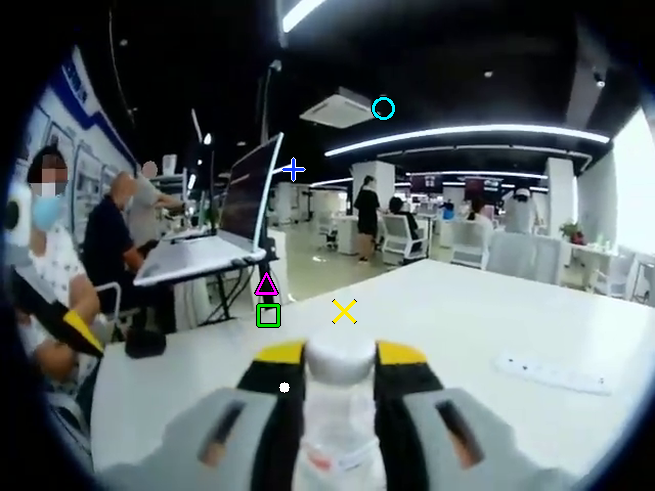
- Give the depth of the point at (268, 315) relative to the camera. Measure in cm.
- 45.0cm
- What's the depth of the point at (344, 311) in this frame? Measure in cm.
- 47.9cm
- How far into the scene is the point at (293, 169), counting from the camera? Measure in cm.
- 533.7cm
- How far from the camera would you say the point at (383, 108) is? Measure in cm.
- 289.3cm
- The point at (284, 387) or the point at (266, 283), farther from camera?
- The point at (266, 283)
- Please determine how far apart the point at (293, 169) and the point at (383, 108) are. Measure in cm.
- 310.9cm
